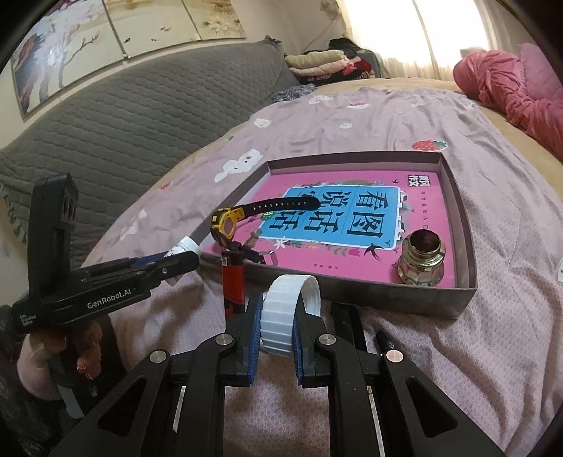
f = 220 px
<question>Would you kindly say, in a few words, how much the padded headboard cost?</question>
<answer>Sorry, the photo can't tell.</answer>
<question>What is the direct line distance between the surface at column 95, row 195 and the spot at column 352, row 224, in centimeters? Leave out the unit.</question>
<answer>77.8</answer>
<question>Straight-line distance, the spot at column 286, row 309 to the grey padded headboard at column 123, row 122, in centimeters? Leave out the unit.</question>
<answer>90.9</answer>
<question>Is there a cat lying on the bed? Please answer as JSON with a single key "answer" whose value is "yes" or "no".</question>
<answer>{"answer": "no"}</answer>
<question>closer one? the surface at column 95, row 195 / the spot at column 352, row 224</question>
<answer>spot at column 352, row 224</answer>
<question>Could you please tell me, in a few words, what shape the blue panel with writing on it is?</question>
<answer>Roughly rectangular</answer>
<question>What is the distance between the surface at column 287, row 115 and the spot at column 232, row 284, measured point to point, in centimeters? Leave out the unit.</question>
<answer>73.6</answer>
